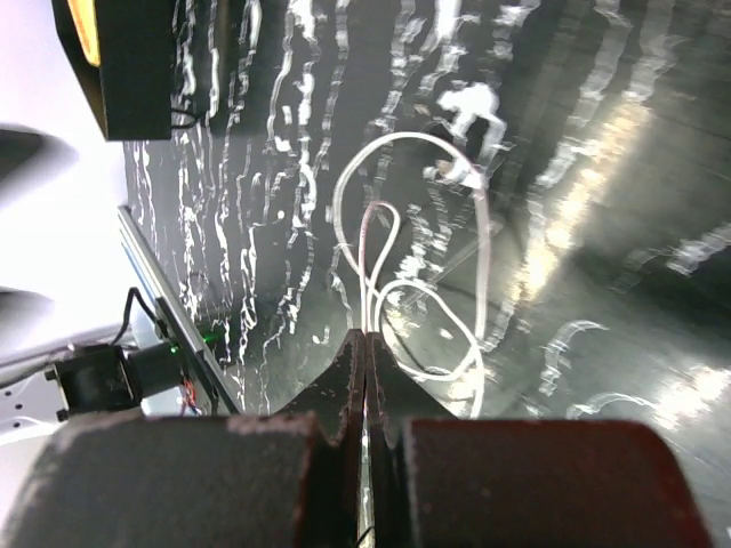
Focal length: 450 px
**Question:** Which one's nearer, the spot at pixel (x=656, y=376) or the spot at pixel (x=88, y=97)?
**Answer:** The spot at pixel (x=656, y=376).

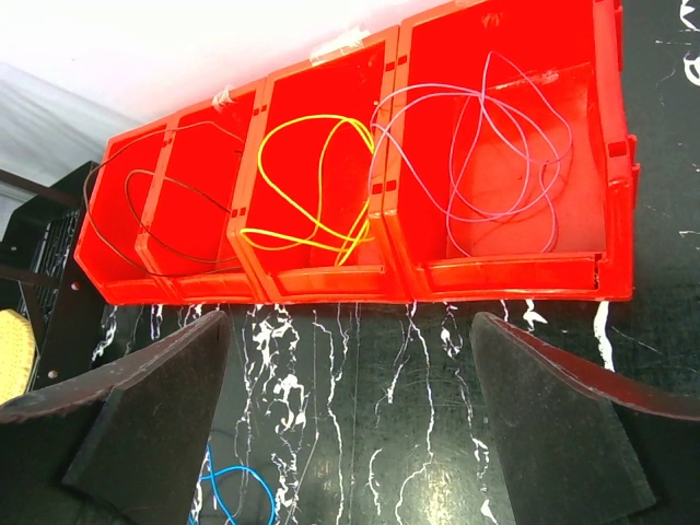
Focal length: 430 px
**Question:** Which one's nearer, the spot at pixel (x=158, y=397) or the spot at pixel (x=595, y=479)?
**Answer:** The spot at pixel (x=595, y=479).

